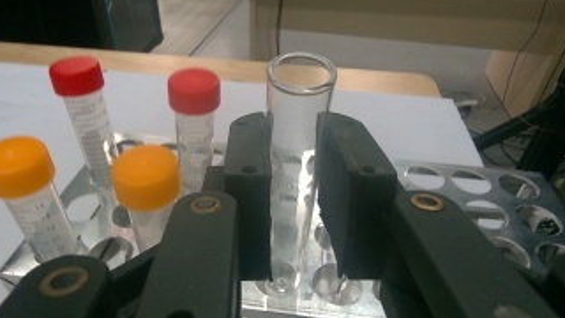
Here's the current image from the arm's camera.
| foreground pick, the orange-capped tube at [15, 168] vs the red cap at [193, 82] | orange-capped tube |
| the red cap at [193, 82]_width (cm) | 2.0 |
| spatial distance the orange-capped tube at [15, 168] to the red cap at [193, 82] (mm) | 68 |
